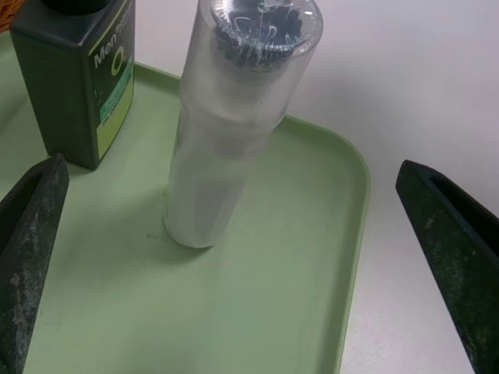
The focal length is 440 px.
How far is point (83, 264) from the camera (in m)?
0.239
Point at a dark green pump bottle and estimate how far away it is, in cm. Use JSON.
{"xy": [74, 18], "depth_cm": 18.5}
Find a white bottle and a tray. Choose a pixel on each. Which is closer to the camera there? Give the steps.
White bottle: at (257, 31), depth ≈ 12.4 cm
Tray: at (187, 335), depth ≈ 22.8 cm
Comparison: 12.4 < 22.8
Answer: white bottle
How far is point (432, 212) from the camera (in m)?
0.105
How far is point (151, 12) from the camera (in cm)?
34.4
